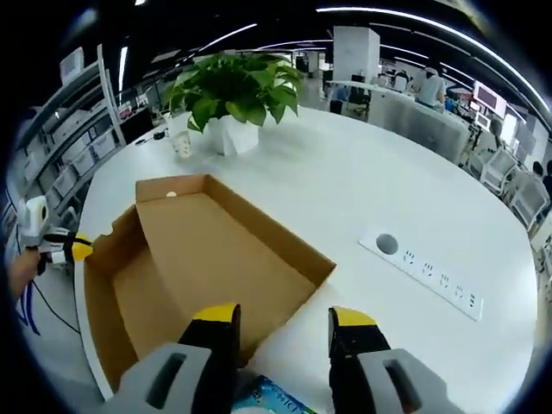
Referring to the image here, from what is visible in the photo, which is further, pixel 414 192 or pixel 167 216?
pixel 414 192

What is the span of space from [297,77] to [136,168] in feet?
2.253

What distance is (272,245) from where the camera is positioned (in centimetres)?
25.9

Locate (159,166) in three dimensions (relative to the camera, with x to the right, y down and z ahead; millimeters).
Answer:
(-441, -195, 506)

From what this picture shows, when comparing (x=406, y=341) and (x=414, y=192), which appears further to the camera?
(x=414, y=192)

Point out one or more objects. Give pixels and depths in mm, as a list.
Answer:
- potted green plant [232, 100]: 325 mm
- open brown cardboard shoe box [185, 260]: 183 mm

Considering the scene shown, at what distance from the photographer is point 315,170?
40.9cm

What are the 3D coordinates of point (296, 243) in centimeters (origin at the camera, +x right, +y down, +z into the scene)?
(1.4, 2.7, 23.2)

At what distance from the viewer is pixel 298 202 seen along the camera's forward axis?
34.0cm

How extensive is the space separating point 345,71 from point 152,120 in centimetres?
476.4

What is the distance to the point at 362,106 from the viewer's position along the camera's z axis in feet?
11.005

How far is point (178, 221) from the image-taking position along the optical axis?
0.781 feet

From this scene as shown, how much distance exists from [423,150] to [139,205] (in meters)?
0.868

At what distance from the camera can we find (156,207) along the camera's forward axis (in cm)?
24.6

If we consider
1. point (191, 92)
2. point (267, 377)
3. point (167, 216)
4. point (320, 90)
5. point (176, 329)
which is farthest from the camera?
point (320, 90)

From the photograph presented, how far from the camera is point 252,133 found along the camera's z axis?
0.464 m

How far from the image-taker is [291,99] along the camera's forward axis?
1.142ft

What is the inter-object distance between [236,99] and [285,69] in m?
0.144
